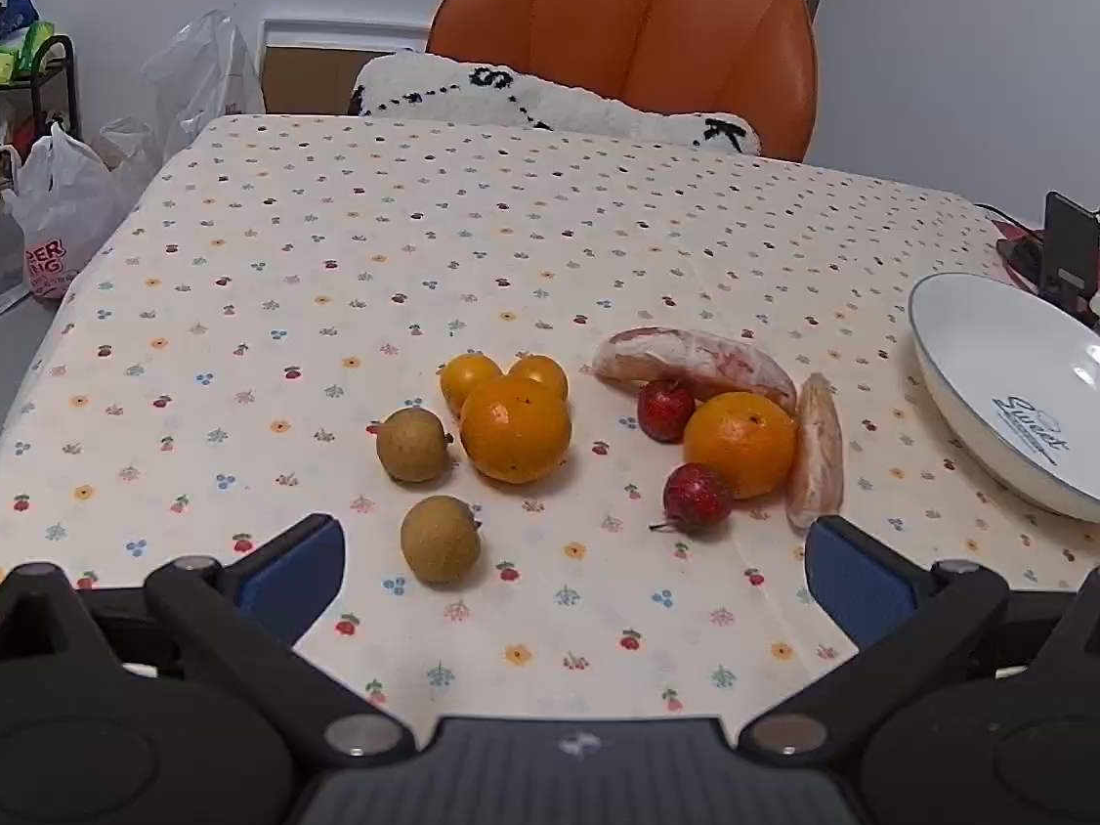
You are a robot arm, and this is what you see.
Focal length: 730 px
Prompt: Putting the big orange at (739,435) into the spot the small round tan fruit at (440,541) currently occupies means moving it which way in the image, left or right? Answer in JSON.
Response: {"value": "left"}

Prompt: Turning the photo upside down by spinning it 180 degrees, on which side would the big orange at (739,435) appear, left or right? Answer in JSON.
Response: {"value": "left"}

